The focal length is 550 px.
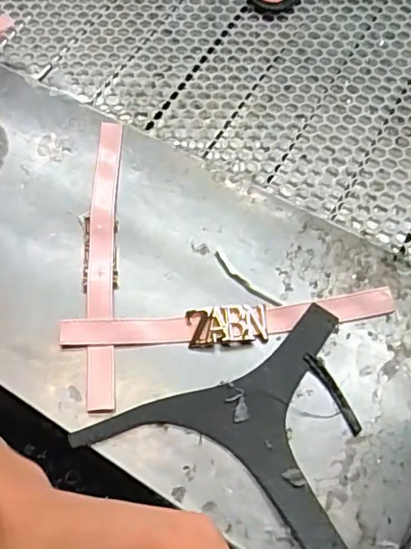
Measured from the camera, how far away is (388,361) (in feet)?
1.374

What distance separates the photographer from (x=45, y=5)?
602 millimetres

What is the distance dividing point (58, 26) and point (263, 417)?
0.466 m

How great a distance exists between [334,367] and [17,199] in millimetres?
298

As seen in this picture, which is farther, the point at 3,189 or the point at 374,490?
the point at 3,189

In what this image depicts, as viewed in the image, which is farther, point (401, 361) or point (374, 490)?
point (401, 361)

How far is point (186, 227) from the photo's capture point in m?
0.457

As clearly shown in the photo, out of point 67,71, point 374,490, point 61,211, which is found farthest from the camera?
point 67,71

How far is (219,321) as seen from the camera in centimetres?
42.1

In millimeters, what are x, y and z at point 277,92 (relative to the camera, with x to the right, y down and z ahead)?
(71, -181, 554)

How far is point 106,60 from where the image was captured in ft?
1.861

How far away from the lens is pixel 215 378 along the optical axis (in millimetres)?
407

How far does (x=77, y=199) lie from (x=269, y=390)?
225 mm

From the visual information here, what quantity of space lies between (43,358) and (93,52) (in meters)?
0.336

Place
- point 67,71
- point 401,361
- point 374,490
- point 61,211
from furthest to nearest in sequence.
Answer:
point 67,71
point 61,211
point 401,361
point 374,490

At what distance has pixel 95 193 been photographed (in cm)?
47.0

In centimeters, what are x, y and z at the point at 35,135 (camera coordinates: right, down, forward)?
(-15.6, -12.8, 49.5)

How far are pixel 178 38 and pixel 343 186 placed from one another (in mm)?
241

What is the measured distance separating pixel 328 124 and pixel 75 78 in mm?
258

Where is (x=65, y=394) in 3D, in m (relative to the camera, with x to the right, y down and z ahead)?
(-0.102, 0.088, 0.399)

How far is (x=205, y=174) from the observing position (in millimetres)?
475

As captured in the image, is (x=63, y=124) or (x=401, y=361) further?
(x=63, y=124)

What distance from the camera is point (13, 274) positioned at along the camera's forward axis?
17.38 inches
